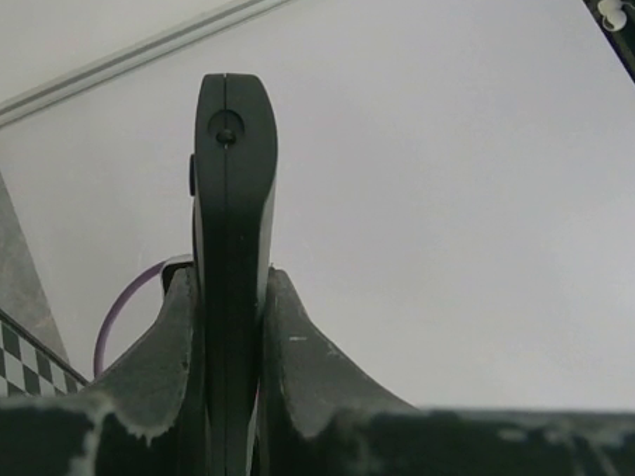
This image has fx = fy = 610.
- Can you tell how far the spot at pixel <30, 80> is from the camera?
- Approx. 85.4 centimeters
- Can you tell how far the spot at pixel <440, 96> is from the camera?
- Approx. 94.3 centimeters
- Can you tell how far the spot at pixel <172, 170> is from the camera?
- Approx. 90.2 centimeters
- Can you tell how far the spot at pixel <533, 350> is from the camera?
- Approx. 89.6 centimeters
